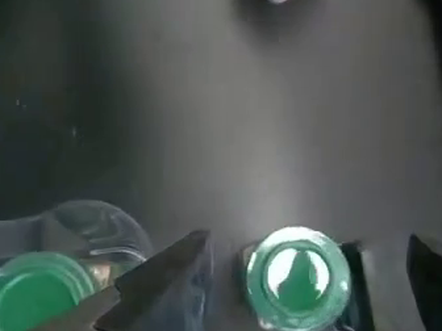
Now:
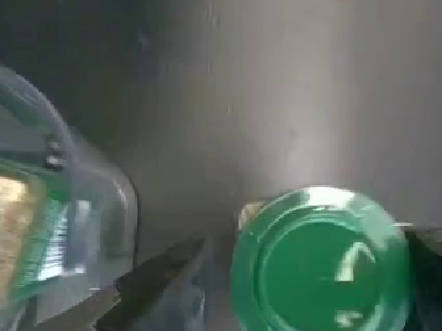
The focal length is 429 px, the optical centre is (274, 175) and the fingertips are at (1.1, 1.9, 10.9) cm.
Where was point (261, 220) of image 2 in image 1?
[257, 257]
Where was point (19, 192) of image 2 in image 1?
[107, 271]
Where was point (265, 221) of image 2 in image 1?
[259, 257]
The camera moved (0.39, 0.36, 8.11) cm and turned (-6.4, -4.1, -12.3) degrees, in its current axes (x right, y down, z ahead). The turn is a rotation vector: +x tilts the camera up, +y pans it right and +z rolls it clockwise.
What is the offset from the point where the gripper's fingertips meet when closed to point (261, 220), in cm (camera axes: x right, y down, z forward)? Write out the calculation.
In image 1: (257, 257)
Lens distortion: small
Without the rotation = (257, 257) rotated by (6.4, 4.1, 12.3) degrees = (276, 206)
Parallax in x = 276 - 261 = 15 px
Pixels from centre = 276 - 274 = 2 px
Depth = (focal length · move right - pixels from centre · move ahead) / parallax = (429 · 0.39 - 2 · 8.11) / 15 = (167.31 - 16.22) / 15 = 151.09 / 15 = 10.1 cm
Right of the camera = (x - centre x) · depth / focal length = (261 - 274) · 10.1 / 429 = -0.3 cm
Down from the camera = (y - centre y) · depth / focal length = (220 - 175) · 10.1 / 429 = 1.1 cm
From the fingertips = (right, down, depth) - fingertips = (-0.3, 1.1, 10.1) - (1.1, 1.9, 10.9) = (-1.4, -0.8, -0.8) cm
Is that point where the fingertips would close? maybe
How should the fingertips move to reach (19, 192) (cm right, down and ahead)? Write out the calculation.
In image 1: (107, 271)
Lens distortion: small
Without the rotation = (107, 271) rotated by (6.4, 4.1, 12.3) degrees = (132, 187)
Parallax in x = 132 - 19 = 113 px
Pixels from centre = 132 - 274 = -142 px
Depth = (focal length · move right - pixels from centre · move ahead) / parallax = (429 · 0.39 - (-142) · 8.11) / 113 = (167.31 - (-1151.62)) / 113 = 1318.93 / 113 = 11.7 cm
Right of the camera = (x - centre x) · depth / focal length = (19 - 274) · 11.7 / 429 = -7.0 cm
Down from the camera = (y - centre y) · depth / focal length = (192 - 175) · 11.7 / 429 = 0.5 cm
From the fingertips = (right, down, depth) - fingertips = (-7.0, 0.5, 11.7) - (1.1, 1.9, 10.9) = (-8.1, -1.4, 0.8) cm
Is that point where the fingertips would close? no
